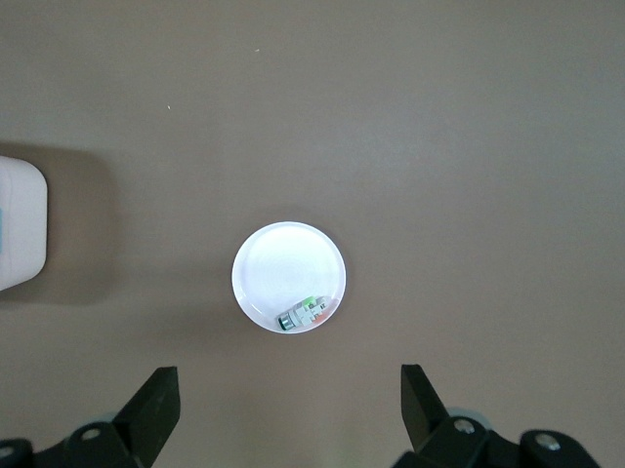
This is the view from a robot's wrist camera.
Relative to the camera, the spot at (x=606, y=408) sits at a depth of 650 millimeters.
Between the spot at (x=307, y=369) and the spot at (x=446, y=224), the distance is 337 millimeters.
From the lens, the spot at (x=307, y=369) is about 642 millimeters away.
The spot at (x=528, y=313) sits 633 millimeters from the camera.
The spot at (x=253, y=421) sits 650 millimeters from the camera.
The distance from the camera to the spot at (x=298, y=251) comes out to 618 millimeters.
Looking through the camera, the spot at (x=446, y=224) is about 619 millimeters away.
